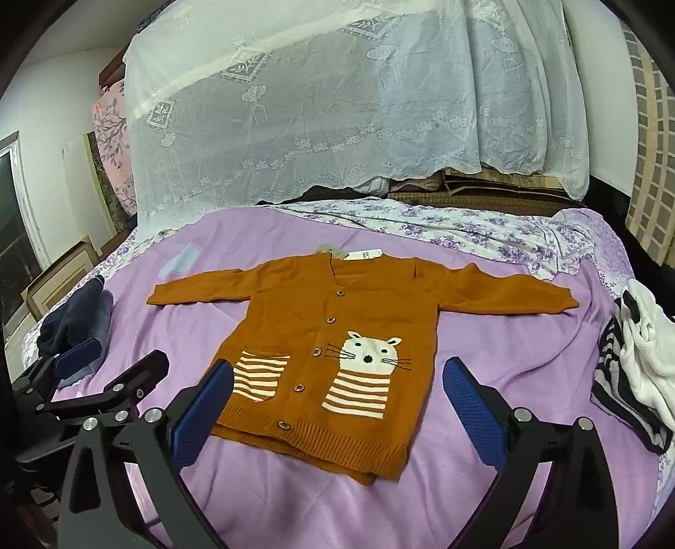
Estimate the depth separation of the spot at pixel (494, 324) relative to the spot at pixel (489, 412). 269 millimetres.
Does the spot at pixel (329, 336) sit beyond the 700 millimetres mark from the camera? Nope.
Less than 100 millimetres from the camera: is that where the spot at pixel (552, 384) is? Nope.
